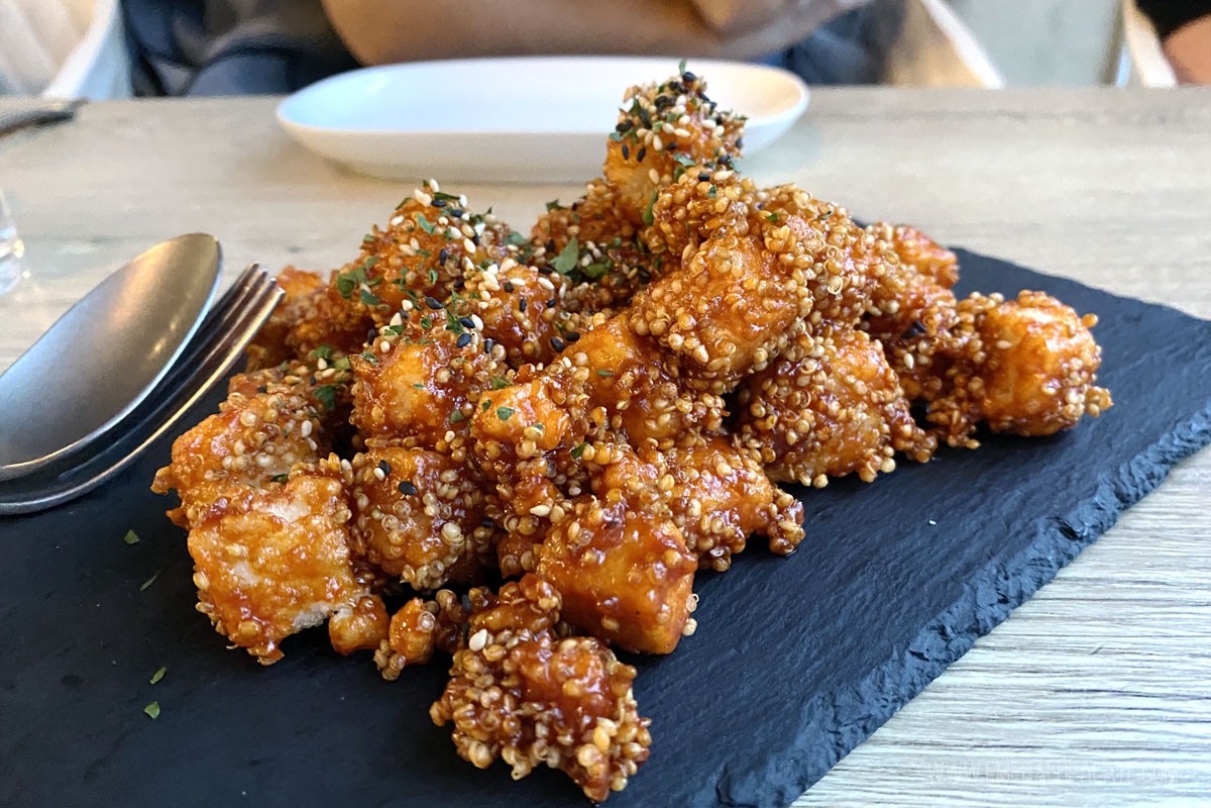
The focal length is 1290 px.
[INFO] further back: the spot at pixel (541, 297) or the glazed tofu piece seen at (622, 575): the spot at pixel (541, 297)
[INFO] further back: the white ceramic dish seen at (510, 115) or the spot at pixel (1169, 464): the white ceramic dish seen at (510, 115)
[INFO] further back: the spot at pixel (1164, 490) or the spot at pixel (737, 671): the spot at pixel (1164, 490)
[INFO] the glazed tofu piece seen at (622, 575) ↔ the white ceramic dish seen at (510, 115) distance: 32.2 cm
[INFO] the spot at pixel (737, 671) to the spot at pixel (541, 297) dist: 9.0 cm
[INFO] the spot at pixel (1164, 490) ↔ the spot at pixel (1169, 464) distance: 0.7 cm
